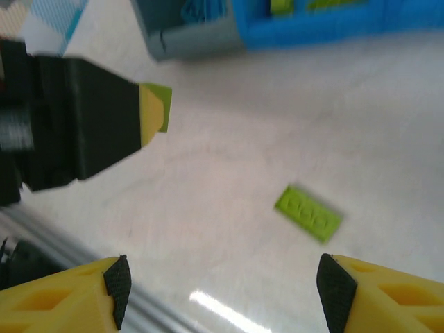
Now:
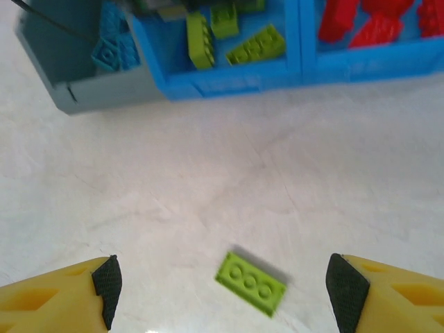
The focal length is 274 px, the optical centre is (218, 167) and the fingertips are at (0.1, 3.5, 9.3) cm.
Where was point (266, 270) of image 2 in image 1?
[323, 205]
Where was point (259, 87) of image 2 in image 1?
[337, 34]
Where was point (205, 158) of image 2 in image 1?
[275, 103]
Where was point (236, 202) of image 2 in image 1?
[300, 143]
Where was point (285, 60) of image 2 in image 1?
[367, 5]
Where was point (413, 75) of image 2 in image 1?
out of view
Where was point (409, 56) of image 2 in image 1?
out of view
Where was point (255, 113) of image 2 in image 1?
[330, 60]
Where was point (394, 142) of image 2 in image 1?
out of view
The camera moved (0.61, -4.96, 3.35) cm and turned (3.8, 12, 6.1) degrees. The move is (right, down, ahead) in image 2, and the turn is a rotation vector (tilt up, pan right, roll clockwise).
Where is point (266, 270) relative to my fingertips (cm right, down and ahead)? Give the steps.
Same point in image 1: (323, 205)
Lens distortion: small
With the camera's turn undone = (323, 205) rotated by (-3.8, -12, -6.1) degrees = (266, 213)
Parallax in y = 213 − 270 = -57 px
Pixels from centre = 213 − 167 = 46 px
Depth = (focal length × move down − pixels from centre × move ahead) ÷ parallax = (274 × (-4.96) − 46 × 3.35) ÷ (-57) = (-1359.04 − 154.1) ÷ (-57) = -1513.14 ÷ (-57) = 26.5 cm
Right of the camera = (x − centre x) × depth ÷ focal length = (266 − 218) × 26.5 ÷ 274 = 4.6 cm
Down from the camera = (y − centre y) × depth ÷ focal length = (270 − 167) × 26.5 ÷ 274 = 10.0 cm
From the fingertips = (right, down, depth) − fingertips = (4.6, 10.0, 26.5) − (0.1, 3.5, 9.3) = (4.5, 6.5, 17.2) cm
Would the fingertips close on that exact spot? no
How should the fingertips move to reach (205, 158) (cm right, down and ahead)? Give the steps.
Same point in image 1: (275, 103)
Lens distortion: small
With the camera's turn undone = (275, 103) rotated by (-3.8, -12, -6.1) degrees = (211, 120)
Parallax in y = 120 − 158 = -38 px
Pixels from centre = 120 − 167 = -47 px
Depth = (focal length × move down − pixels from centre × move ahead) ÷ parallax = (274 × (-4.96) − (-47) × 3.35) ÷ (-38) = (-1359.04 − (-157.45)) ÷ (-38) = -1201.59 ÷ (-38) = 31.6 cm
Right of the camera = (x − centre x) × depth ÷ focal length = (205 − 218) × 31.6 ÷ 274 = -1.5 cm
Down from the camera = (y − centre y) × depth ÷ focal length = (158 − 167) × 31.6 ÷ 274 = -1.0 cm
From the fingertips = (right, down, depth) − fingertips = (-1.5, -1.0, 31.6) − (0.1, 3.5, 9.3) = (-1.6, -4.5, 22.3) cm
Would the fingertips close on that exact spot? no
